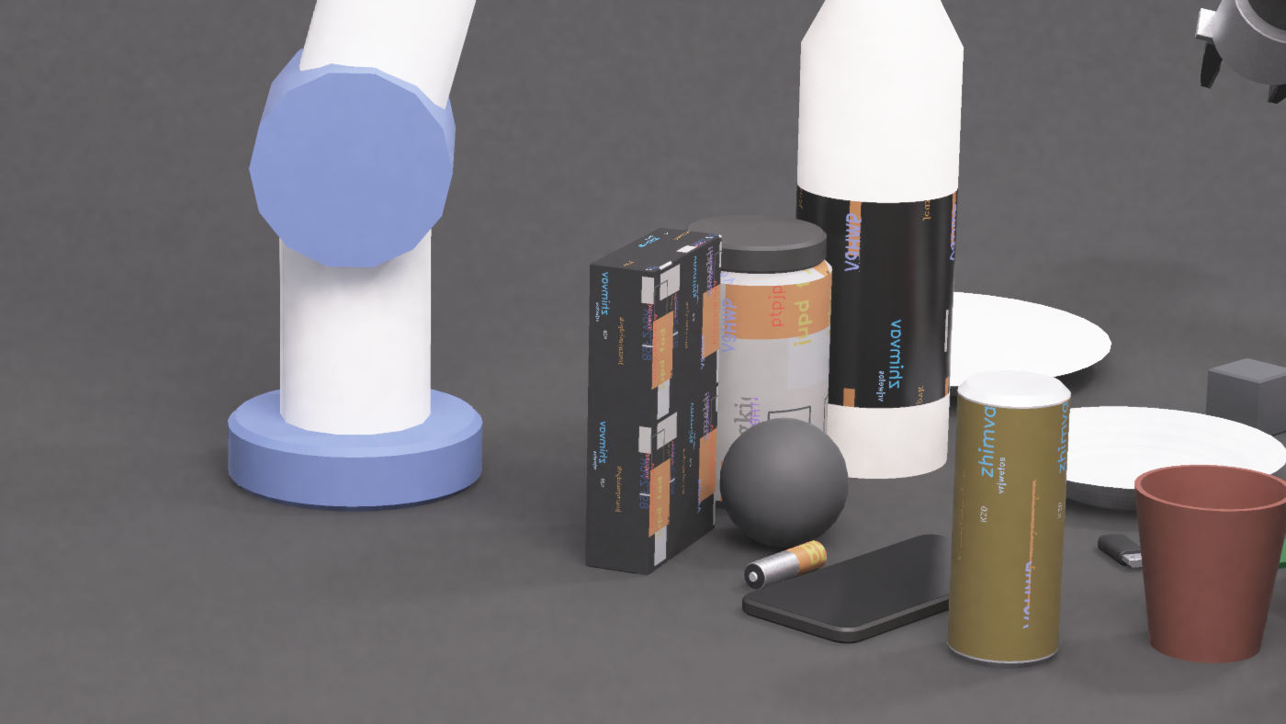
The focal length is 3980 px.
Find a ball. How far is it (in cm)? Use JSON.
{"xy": [784, 482], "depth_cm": 202.2}
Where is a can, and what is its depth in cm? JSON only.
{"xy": [1009, 518], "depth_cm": 186.2}
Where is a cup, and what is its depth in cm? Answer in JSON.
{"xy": [1209, 558], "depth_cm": 187.7}
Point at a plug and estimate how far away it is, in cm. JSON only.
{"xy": [1121, 549], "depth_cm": 204.0}
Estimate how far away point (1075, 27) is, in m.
3.515
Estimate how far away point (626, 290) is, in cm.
197.7
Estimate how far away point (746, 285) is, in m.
2.081
